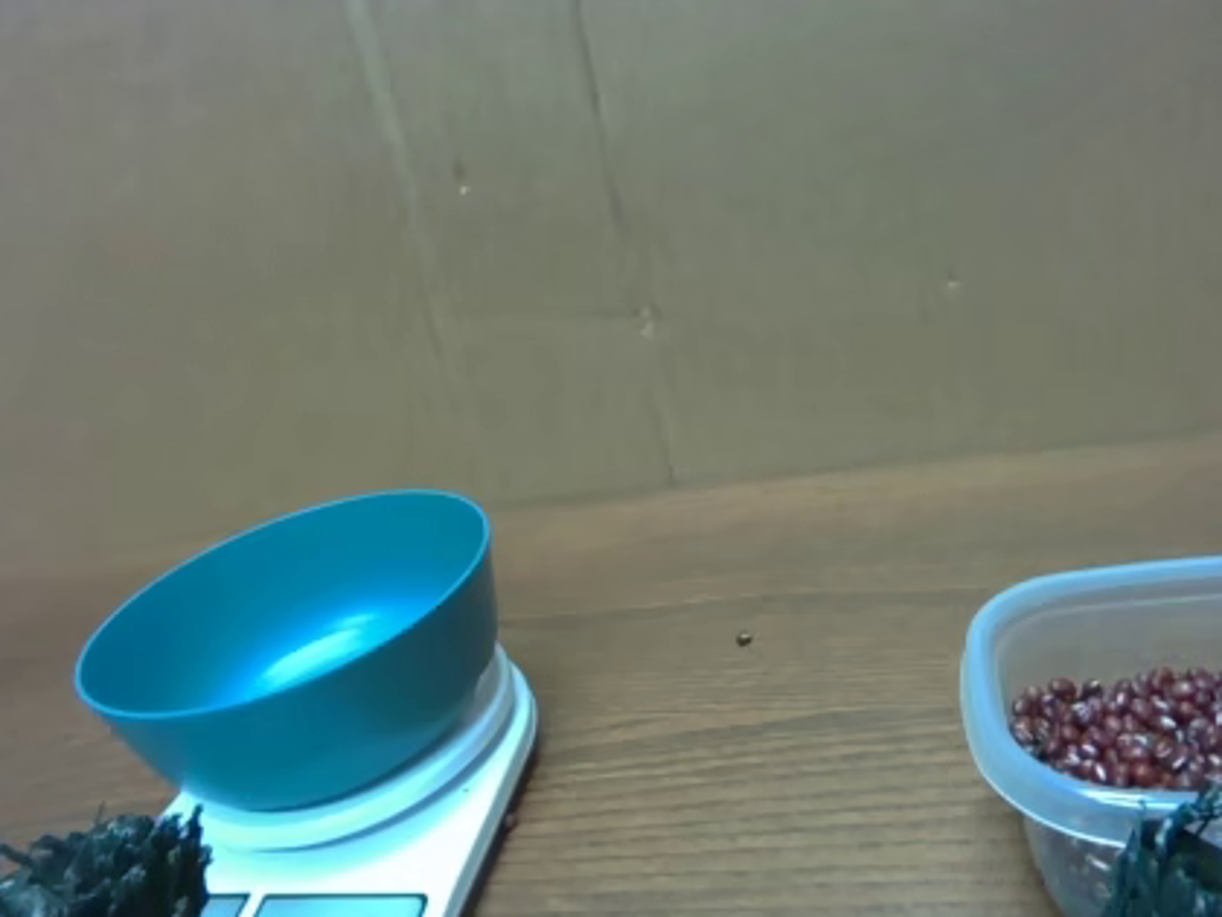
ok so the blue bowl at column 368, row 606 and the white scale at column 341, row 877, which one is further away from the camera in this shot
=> the blue bowl
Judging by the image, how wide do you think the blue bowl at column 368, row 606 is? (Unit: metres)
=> 0.137m
